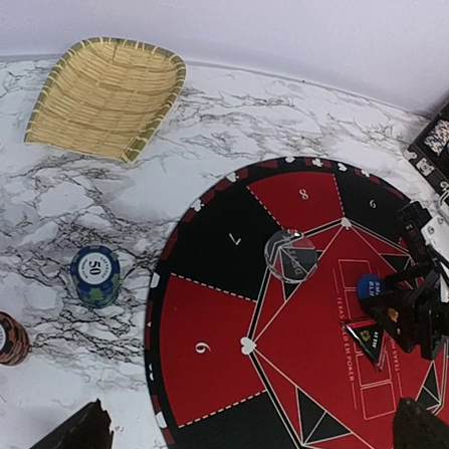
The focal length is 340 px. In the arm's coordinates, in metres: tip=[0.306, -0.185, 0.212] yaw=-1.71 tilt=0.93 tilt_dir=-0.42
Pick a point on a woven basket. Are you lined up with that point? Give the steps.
Woven basket: pixel (110, 90)
Where the gripper would land if lowered straight down: (172, 407)
Gap right in the picture ≈ -0.114 m
Gap up in the picture ≈ 0.358 m
Picture right, in the arm's axes = (cos(yaw), sin(yaw)) = (cos(-1.71), sin(-1.71)) = (-0.139, -0.990)
Picture up, in the arm's axes = (-sin(yaw), cos(yaw)) = (0.990, -0.139)
Move = gap right · picture right + gap up · picture up = -0.114 · (-0.139, -0.990) + 0.358 · (0.990, -0.139) = (0.370, 0.063) m
Target = tip + move = (0.306, -0.185) + (0.370, 0.063) = (0.676, -0.122) m
Distance to move = √(0.370² + 0.063²) = 0.375 m
Lined up (within 0.02 m)? 0.375 ≥ 0.02, so no
